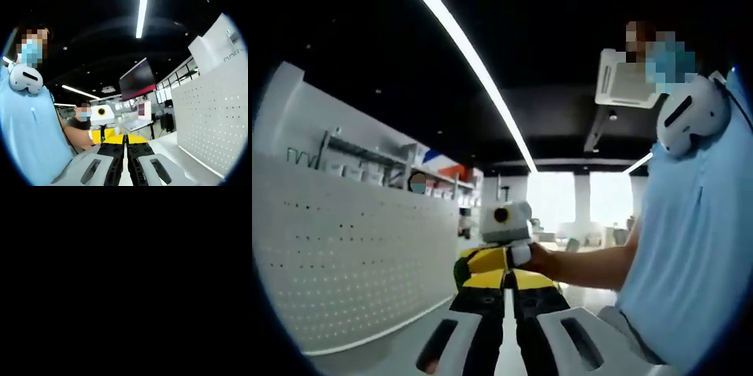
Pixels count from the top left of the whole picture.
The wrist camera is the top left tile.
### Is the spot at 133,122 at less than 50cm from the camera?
nope

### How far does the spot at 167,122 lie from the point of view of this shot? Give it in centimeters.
238.4cm

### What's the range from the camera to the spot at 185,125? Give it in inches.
12.5in

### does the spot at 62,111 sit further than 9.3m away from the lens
nope

